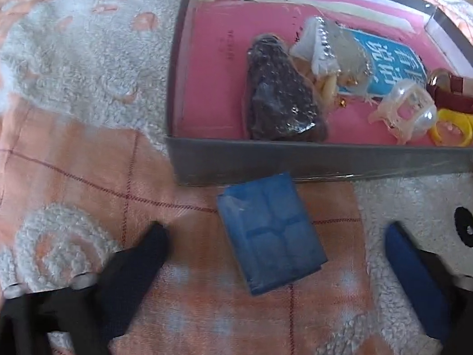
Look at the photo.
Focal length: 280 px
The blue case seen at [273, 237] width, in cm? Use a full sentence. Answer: The span of the blue case seen at [273, 237] from edge to edge is 3.1 cm.
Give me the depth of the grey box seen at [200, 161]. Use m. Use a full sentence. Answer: The z-distance from the camera to the grey box seen at [200, 161] is 0.108 m.
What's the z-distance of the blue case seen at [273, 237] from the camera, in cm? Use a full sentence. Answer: Measured from the camera, the blue case seen at [273, 237] is 9.9 cm away.
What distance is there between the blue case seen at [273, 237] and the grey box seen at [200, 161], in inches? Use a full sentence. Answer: The blue case seen at [273, 237] and the grey box seen at [200, 161] are 1.6 in apart.
